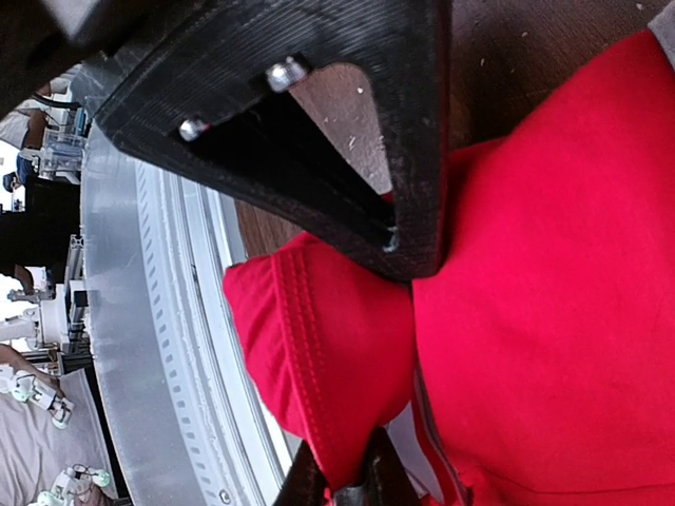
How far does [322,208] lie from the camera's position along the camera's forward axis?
0.076 metres

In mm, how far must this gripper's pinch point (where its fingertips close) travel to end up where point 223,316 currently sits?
108

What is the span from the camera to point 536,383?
0.063 metres

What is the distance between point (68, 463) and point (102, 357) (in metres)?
0.484

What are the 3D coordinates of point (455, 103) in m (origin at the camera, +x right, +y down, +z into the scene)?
(0.032, -0.042, 0.093)

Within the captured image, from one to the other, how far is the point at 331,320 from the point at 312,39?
0.060m

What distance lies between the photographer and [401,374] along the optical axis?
0.086 m

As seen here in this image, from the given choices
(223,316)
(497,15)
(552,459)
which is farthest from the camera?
(223,316)

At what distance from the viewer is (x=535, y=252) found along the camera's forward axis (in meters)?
0.064

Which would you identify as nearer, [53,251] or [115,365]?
[115,365]

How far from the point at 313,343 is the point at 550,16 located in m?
0.105

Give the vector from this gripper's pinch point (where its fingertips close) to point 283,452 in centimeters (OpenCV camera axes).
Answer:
(-2.9, 3.8, 5.3)

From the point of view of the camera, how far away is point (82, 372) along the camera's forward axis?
2.394 feet

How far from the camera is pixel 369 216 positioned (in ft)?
0.279

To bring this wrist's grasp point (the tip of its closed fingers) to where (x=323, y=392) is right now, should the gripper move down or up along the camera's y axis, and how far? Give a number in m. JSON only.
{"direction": "up", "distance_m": 0.024}

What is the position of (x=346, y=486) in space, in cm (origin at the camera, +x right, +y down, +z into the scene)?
(0.1, 5.3, 6.9)

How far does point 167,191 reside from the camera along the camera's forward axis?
0.745 ft

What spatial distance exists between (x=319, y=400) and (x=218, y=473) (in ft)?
0.558

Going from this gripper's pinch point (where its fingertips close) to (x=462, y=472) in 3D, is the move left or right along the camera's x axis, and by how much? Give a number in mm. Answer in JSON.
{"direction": "right", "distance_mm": 31}

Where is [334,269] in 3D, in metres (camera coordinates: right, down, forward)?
(-0.002, 0.005, 0.087)

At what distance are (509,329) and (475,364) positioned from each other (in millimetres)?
12

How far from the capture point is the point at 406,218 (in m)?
0.072

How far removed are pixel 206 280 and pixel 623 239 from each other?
186 millimetres

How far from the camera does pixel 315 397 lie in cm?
7.4

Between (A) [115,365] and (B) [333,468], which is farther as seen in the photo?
(A) [115,365]

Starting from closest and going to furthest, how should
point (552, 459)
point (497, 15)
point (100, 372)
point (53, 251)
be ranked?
point (552, 459), point (497, 15), point (100, 372), point (53, 251)
